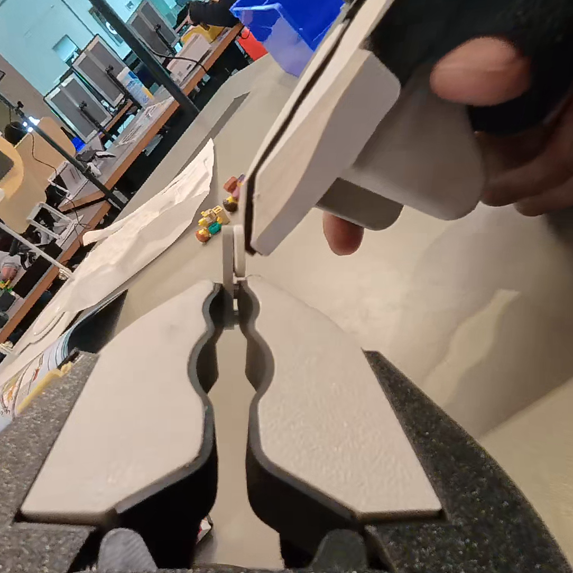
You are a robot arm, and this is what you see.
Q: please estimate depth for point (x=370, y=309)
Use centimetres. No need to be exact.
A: 23 cm
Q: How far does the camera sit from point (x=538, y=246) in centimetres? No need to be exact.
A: 19 cm
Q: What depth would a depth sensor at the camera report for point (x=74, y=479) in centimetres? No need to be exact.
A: 6 cm
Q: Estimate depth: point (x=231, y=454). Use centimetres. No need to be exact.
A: 21 cm
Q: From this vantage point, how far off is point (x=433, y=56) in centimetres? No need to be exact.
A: 12 cm
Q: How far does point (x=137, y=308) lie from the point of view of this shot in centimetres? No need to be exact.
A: 41 cm
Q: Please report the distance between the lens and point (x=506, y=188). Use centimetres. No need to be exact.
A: 17 cm
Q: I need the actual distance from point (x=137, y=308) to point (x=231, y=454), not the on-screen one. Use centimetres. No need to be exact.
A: 24 cm
